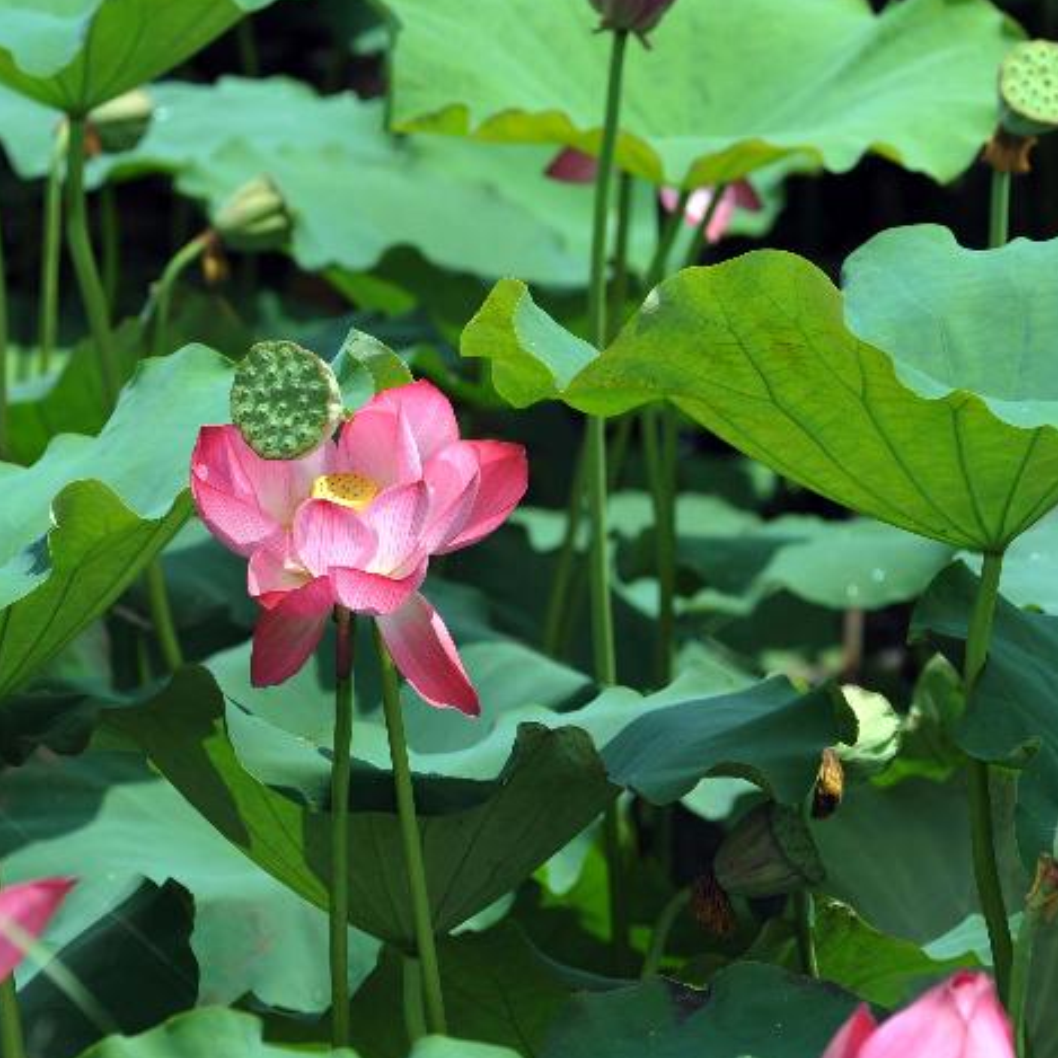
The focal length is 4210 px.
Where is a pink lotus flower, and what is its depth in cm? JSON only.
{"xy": [359, 531], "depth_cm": 258.2}
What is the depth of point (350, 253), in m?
4.17
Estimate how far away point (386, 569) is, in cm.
261.2
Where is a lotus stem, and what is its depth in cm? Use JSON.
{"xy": [984, 786], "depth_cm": 290.8}
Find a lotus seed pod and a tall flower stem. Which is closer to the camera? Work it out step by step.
Lotus seed pod: pixel (285, 400), depth ≈ 254.8 cm
Tall flower stem: pixel (601, 490), depth ≈ 335.5 cm
Depths: 254.8 < 335.5
Answer: lotus seed pod
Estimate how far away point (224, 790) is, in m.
2.83
